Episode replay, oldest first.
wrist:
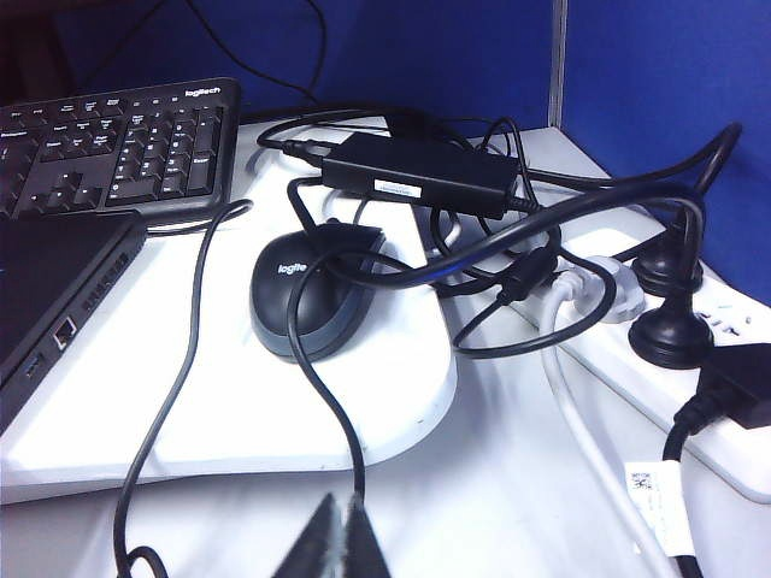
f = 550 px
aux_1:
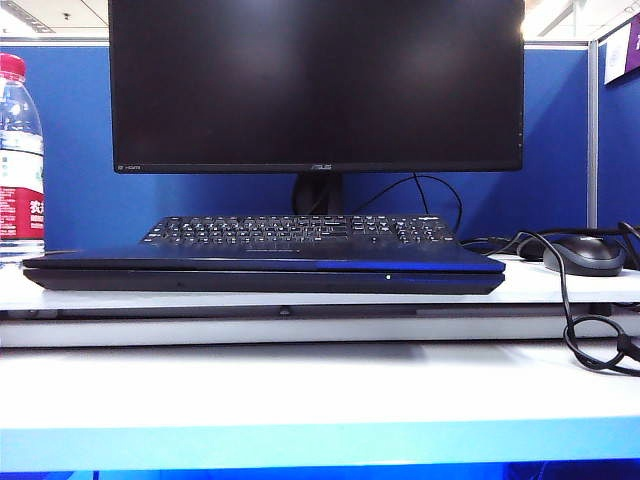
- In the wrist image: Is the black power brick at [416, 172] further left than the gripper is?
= no
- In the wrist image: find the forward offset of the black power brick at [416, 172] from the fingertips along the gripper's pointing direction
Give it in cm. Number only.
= 29.1
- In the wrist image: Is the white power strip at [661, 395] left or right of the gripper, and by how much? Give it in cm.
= right by 13.0
